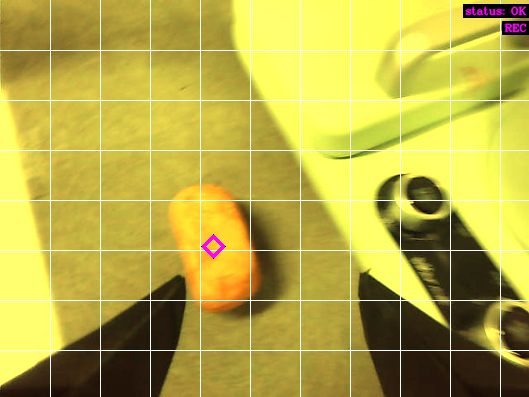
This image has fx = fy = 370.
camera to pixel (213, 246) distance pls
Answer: 0.240 m
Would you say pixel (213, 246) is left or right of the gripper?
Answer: left
